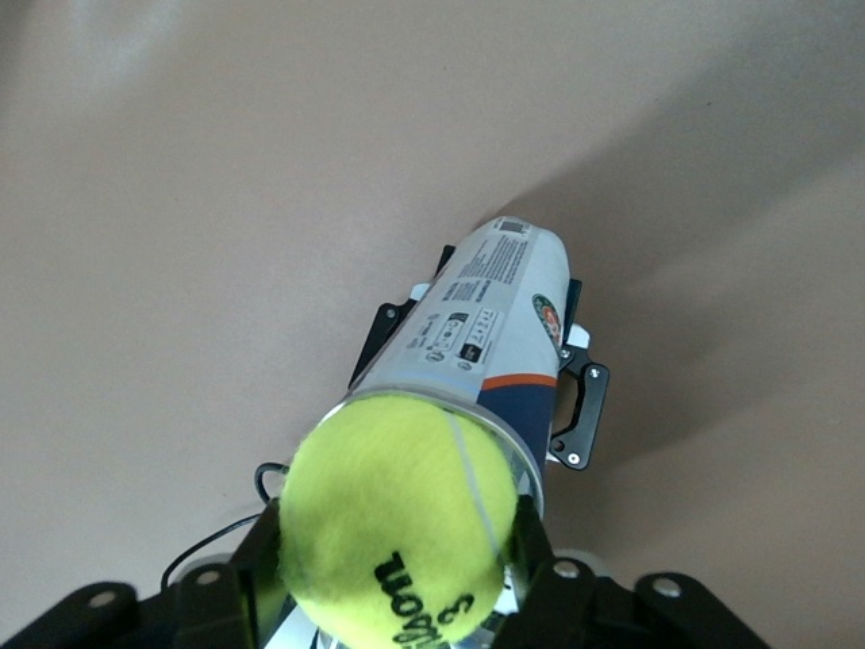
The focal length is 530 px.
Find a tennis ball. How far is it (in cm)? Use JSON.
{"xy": [398, 503], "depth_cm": 12.2}
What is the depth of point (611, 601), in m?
0.108
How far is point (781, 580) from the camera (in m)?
0.378
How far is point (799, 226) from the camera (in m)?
0.283
